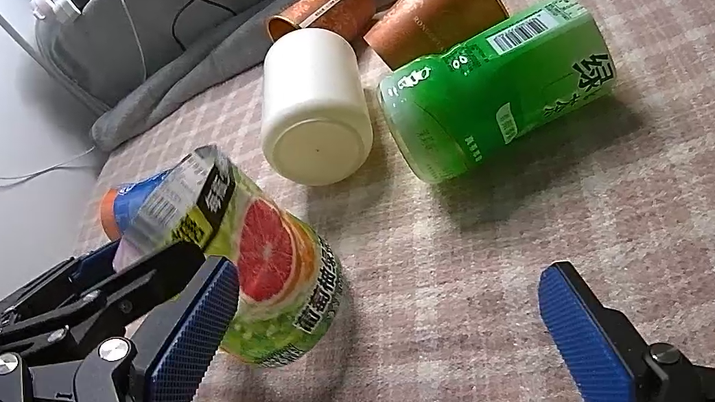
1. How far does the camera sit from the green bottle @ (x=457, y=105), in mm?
About 192 millimetres.
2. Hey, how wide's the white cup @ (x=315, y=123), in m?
About 0.064 metres.
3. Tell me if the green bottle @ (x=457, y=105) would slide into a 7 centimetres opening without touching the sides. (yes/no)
Yes.
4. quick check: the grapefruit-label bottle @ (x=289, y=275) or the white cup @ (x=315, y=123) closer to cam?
The grapefruit-label bottle.
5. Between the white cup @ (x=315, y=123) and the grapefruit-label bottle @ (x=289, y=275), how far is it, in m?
About 0.090 metres.
